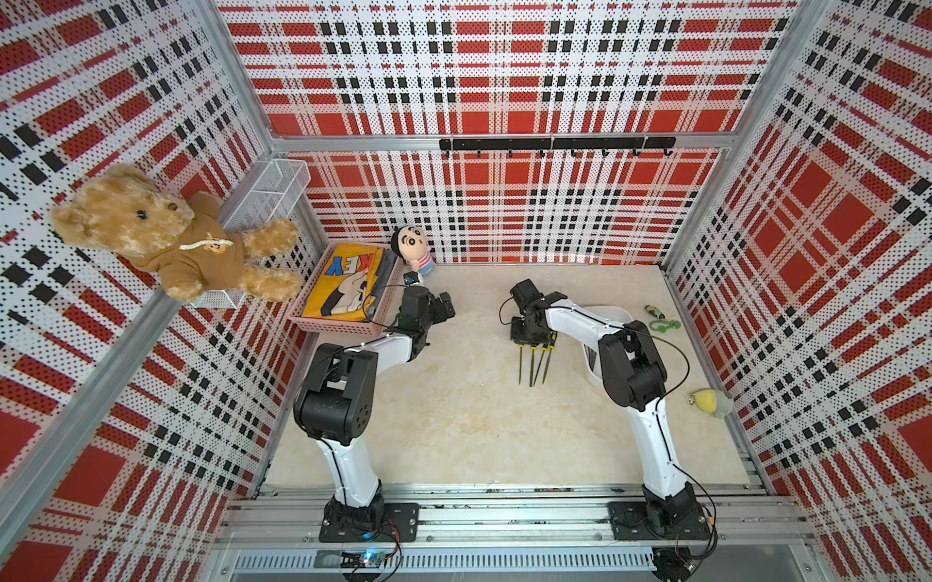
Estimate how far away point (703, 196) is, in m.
1.042
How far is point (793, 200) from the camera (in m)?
0.777
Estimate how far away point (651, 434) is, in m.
0.614
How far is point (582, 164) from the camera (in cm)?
99.9
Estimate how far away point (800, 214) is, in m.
0.759
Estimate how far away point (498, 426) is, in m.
0.881
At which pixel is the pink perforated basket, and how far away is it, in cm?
(346, 326), 102.1 cm
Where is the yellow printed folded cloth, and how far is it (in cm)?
(344, 287), 108.7 cm
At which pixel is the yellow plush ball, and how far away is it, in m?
(706, 398), 0.877 m
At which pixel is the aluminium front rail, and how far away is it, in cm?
(518, 511), 77.5 cm
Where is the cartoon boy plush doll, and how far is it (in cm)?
(409, 241), 110.6 cm
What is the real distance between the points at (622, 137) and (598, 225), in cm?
30.9
